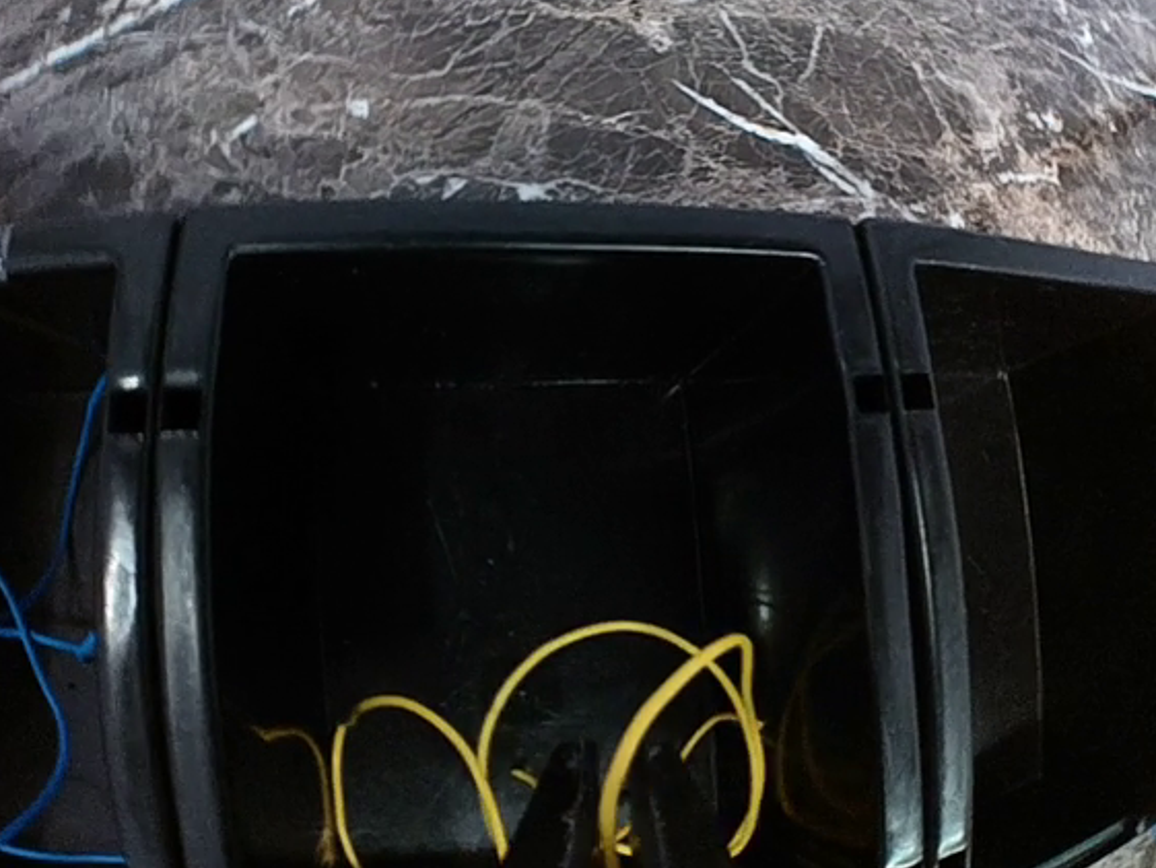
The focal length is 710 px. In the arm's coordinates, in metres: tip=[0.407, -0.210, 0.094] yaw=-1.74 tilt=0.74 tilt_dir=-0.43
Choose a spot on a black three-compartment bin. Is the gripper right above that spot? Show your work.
Black three-compartment bin: pixel (417, 440)
Spot straight below the gripper: (543, 697)
Offset right in the picture ~ -0.032 m
Offset up in the picture ~ 0.064 m
Picture right, in the arm's axes = (cos(yaw), sin(yaw)) = (cos(-1.74), sin(-1.74)) = (-0.168, -0.986)
Picture up, in the arm's axes = (-sin(yaw), cos(yaw)) = (0.986, -0.168)
Move = offset right * picture right + offset up * picture up = -0.032 * (-0.168, -0.986) + 0.064 * (0.986, -0.168) = (0.068, 0.021) m
Goal = tip + move = (0.407, -0.210) + (0.068, 0.021) = (0.475, -0.189) m
Distance to move = sqrt(0.068**2 + 0.021**2) = 0.071 m
Lined up (within 0.02 m)? 0.071 >= 0.02, so no
